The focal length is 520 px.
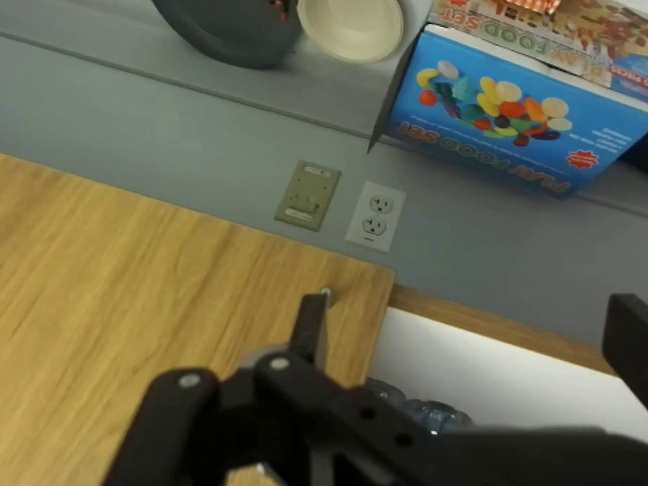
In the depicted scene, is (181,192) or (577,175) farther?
(181,192)

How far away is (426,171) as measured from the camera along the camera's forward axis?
815mm

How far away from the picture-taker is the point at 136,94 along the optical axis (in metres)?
0.901

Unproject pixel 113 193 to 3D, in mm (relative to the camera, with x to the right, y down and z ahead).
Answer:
(-139, -33, 354)

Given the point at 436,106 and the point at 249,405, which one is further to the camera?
the point at 436,106

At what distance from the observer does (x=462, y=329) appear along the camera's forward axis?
346mm

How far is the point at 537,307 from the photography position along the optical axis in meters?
0.721

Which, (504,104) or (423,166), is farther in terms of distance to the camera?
(423,166)

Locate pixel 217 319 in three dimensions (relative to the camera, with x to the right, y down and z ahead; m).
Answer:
(-0.064, 0.046, 0.318)

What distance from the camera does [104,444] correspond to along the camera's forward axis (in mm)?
290

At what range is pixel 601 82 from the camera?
0.549 metres

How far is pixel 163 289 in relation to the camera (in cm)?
32.6

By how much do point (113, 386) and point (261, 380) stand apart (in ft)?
0.738

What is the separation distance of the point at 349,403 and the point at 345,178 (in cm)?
73.3

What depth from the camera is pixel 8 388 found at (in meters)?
0.308

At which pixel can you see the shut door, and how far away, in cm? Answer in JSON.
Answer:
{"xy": [120, 290], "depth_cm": 32.7}

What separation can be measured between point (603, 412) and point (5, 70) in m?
1.031

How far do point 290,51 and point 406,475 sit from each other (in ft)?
2.874
